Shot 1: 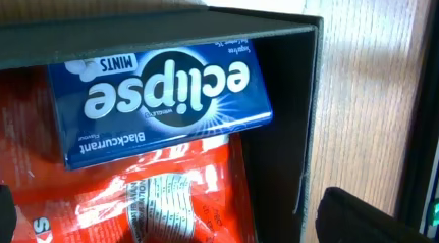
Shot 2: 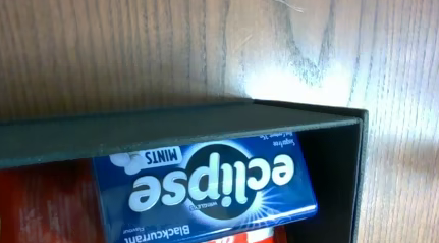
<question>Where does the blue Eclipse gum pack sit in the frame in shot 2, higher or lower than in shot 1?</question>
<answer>Lower.</answer>
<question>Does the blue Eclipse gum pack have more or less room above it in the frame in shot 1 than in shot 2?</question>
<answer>Less.</answer>
